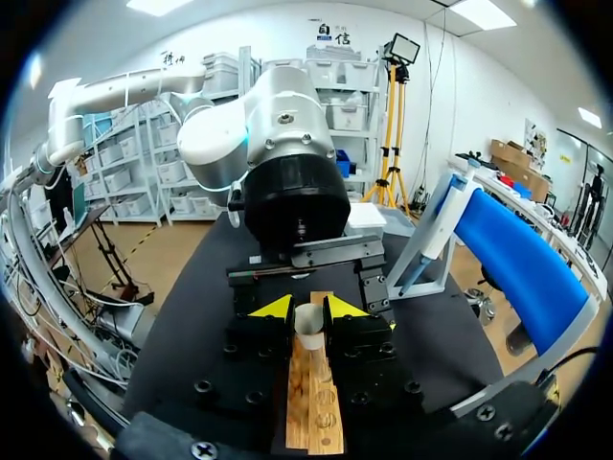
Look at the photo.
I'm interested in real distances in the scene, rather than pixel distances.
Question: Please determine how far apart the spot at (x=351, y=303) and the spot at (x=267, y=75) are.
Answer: Around 16.7 in, point to point.

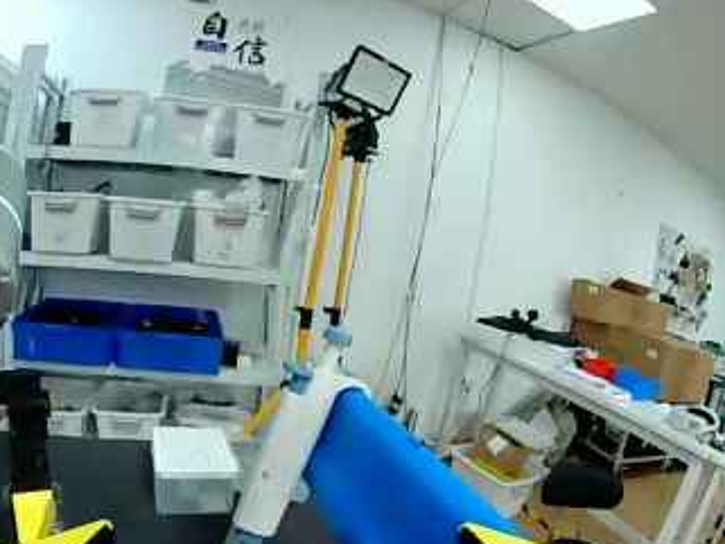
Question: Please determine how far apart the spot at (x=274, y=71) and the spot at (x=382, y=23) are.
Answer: Around 28.6 in, point to point.

